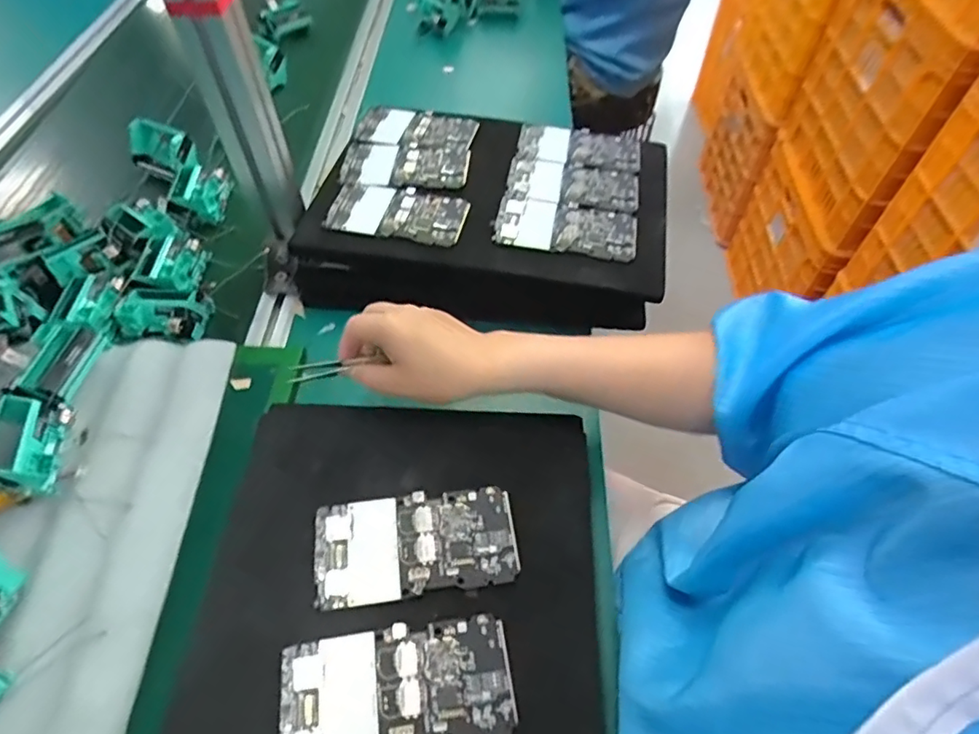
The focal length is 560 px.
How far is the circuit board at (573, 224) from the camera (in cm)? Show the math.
Edges: (496, 218), (637, 240)
Physical span ~ 13.7 cm
Apparent span = sqrt((637 - 496)**2 + (240 - 218)**2) = 143 px
Depth = focal length * physical span / apparent span = 560 * 13.7 / 143 = 53.7 cm
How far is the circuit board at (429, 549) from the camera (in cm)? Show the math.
Edges: (313, 564), (515, 532)
Physical span ~ 13.5 cm
Apparent span = sqrt((515 - 313)**2 + (564 - 532)**2) = 205 px
Depth = focal length * physical span / apparent span = 560 * 13.5 / 205 = 36.9 cm
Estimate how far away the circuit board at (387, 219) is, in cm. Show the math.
Edges: (331, 204), (464, 224)
Physical span ~ 13.1 cm
Apparent span = sqrt((464 - 331)**2 + (224 - 204)**2) = 134 px
Depth = focal length * physical span / apparent span = 560 * 13.1 / 134 = 54.7 cm
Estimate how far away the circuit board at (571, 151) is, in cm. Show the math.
Edges: (518, 140), (640, 155)
Physical span ~ 13.6 cm
Apparent span = sqrt((640 - 518)**2 + (155 - 140)**2) = 123 px
Depth = focal length * physical span / apparent span = 560 * 13.6 / 123 = 61.9 cm
